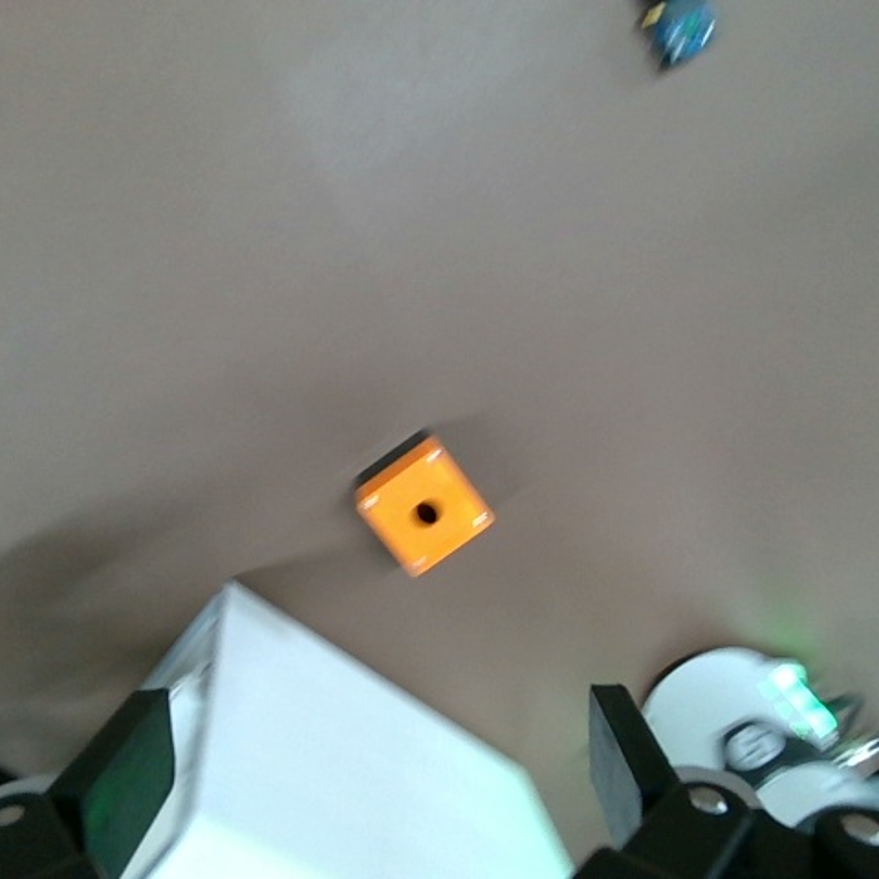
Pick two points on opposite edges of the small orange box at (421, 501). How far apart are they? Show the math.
Actual size ~ 8.0 cm
Opposite edges: (377, 534), (461, 473)
Apparent size = sqrt((461 - 377)**2 + (534 - 473)**2) = 104 px
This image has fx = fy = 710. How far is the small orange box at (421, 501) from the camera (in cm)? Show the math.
Depth = focal length * actual size / apparent size = 710 * 8.0 / 104 = 54.6 cm
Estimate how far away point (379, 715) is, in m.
0.584
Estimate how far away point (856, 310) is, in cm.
61.8
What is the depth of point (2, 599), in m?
0.581
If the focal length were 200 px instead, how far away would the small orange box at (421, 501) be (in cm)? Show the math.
Depth = focal length * actual size / apparent size = 200 * 8.0 / 104 = 15.4 cm
